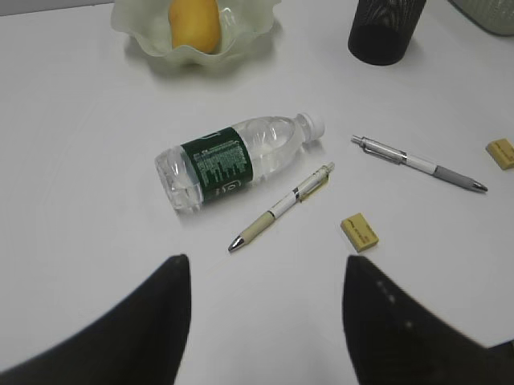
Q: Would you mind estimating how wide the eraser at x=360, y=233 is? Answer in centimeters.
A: It measures about 2.2 centimeters.
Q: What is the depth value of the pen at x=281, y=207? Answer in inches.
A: The pen at x=281, y=207 sits about 15.3 inches away.
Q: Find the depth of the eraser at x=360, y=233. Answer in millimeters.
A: That's 372 millimeters.
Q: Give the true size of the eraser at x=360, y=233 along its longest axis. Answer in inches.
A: It's 1.3 inches long.
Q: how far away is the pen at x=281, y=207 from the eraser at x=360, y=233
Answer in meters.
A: Just about 0.078 meters.
